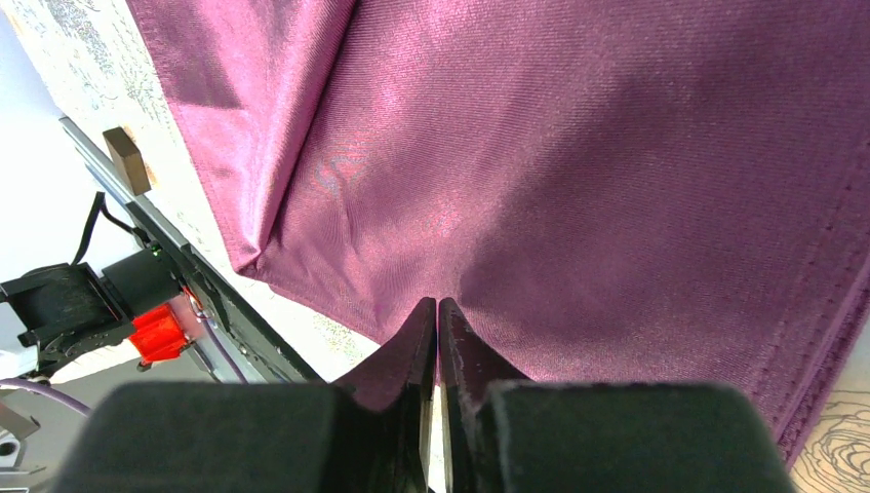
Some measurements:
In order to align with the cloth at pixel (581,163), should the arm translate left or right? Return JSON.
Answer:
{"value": "right"}
